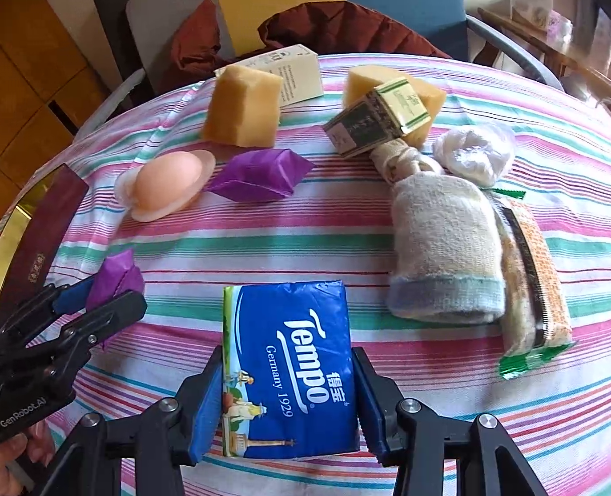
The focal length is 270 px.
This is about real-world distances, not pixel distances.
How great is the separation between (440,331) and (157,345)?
0.158m

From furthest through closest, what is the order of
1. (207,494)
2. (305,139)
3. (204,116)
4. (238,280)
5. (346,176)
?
(204,116), (305,139), (346,176), (238,280), (207,494)

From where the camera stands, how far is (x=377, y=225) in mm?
159

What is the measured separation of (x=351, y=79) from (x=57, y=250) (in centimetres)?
35.2

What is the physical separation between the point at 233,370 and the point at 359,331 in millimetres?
64

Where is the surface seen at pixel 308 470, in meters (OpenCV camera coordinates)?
(0.003, 0.100, 0.093)

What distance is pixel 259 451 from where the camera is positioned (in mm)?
78

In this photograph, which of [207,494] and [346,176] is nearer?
[207,494]

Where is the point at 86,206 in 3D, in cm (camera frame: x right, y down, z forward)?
(-25.9, -5.9, 24.6)

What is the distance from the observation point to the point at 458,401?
0.323ft

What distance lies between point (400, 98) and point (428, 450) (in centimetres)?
15.6

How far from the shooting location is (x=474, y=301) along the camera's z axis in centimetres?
9.2

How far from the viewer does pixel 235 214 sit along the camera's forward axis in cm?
18.1

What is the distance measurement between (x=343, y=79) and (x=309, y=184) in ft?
0.572

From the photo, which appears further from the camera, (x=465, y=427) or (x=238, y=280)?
(x=238, y=280)

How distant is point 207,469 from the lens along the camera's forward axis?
97mm

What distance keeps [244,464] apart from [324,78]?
354mm

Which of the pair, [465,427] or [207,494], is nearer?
[465,427]

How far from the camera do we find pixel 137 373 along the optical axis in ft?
0.426

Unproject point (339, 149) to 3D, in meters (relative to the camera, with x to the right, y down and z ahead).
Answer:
(0.025, -0.072, 0.187)

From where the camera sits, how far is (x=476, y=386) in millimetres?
100

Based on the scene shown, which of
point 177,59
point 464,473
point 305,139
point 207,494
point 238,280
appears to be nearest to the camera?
point 464,473

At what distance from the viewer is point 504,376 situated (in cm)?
9.0
